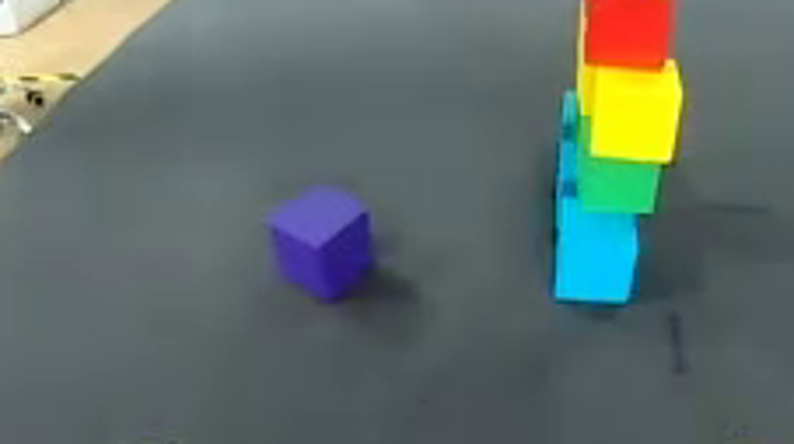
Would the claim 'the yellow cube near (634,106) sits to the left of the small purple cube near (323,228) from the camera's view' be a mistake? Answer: yes
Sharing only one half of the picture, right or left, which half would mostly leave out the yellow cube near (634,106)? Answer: left
